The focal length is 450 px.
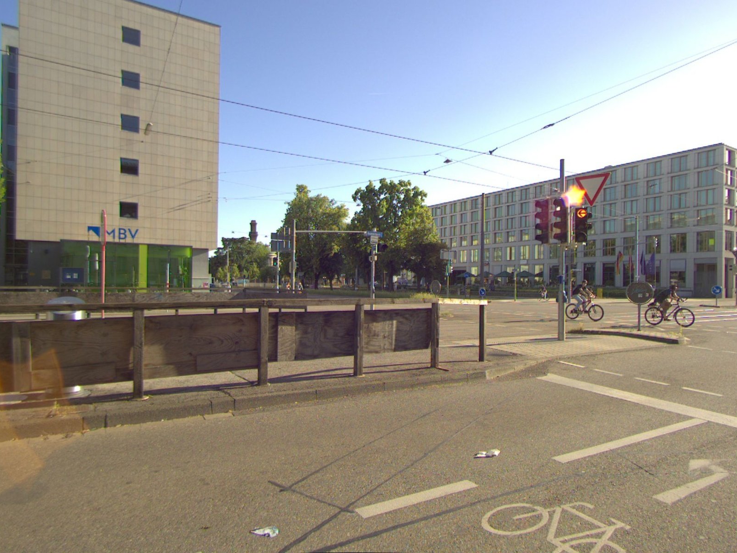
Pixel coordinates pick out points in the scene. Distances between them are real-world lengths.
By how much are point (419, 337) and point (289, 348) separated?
2.25 m

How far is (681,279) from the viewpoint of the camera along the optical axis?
75284mm

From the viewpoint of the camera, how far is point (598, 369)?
7.88 m

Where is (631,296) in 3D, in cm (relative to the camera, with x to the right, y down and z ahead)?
(768, 55, 1349)

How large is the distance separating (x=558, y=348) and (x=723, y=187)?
8371 cm

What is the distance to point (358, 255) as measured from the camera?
71.3 metres

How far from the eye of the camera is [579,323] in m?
16.1

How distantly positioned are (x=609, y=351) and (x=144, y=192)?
117 ft

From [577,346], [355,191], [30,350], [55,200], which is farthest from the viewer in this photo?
[355,191]

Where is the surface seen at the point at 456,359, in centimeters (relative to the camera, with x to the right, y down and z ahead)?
(149, 136, 772)

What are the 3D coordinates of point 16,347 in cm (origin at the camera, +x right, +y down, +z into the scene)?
(-350, 68, 441)

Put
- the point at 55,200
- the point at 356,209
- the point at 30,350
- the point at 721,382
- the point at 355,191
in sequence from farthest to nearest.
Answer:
the point at 356,209, the point at 355,191, the point at 55,200, the point at 721,382, the point at 30,350

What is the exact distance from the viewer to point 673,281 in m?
76.8

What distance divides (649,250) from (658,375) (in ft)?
254

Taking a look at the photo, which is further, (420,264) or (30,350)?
(420,264)

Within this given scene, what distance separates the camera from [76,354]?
4.67 m

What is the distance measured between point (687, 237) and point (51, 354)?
3508 inches

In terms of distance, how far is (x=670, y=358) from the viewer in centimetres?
903

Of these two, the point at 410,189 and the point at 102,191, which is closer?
the point at 102,191

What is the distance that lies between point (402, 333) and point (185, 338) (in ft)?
10.5

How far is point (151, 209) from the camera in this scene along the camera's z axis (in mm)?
36102

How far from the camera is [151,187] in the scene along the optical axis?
36.1 metres
